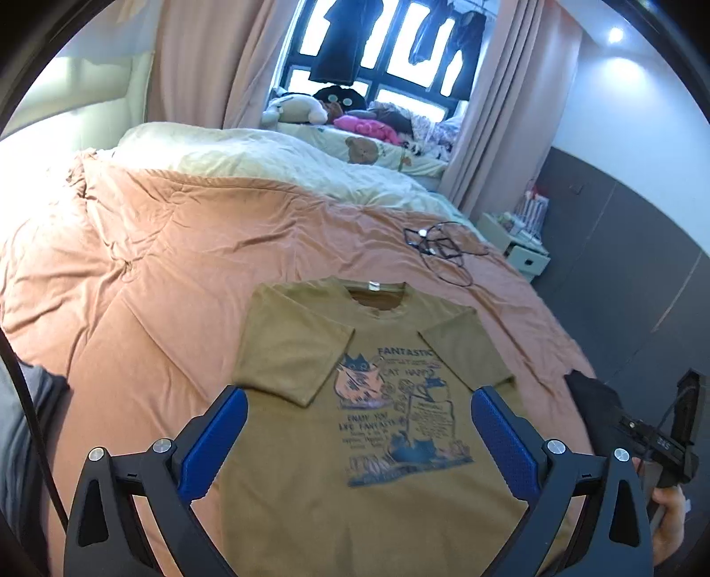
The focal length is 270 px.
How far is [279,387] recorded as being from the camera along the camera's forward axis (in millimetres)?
356

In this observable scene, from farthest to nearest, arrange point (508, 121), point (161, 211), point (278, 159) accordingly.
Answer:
1. point (508, 121)
2. point (278, 159)
3. point (161, 211)

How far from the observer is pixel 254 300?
1.567 feet

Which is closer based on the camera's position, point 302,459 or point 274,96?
point 302,459

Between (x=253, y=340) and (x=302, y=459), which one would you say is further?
(x=253, y=340)

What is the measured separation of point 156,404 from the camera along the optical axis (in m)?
0.282

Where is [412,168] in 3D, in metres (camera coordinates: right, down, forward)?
(0.339, -0.834, 1.480)

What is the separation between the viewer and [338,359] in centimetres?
43.4

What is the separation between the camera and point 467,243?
0.941m

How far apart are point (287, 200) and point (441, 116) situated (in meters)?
2.031

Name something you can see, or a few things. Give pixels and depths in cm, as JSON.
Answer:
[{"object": "pale cream duvet", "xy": [275, 164], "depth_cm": 81.5}, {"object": "blue-and-orange cat graphic", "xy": [391, 409], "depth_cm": 38.5}, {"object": "olive-brown cotton T-shirt", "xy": [373, 444], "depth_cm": 33.3}]

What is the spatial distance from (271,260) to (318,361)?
296 millimetres

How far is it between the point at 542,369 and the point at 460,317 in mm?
257

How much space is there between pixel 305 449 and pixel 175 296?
14.56 inches

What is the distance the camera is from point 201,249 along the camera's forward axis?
56.0 cm

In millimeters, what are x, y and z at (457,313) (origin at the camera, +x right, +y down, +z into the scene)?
(240, 16, 617)

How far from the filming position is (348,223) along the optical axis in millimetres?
804

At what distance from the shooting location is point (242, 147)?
812mm
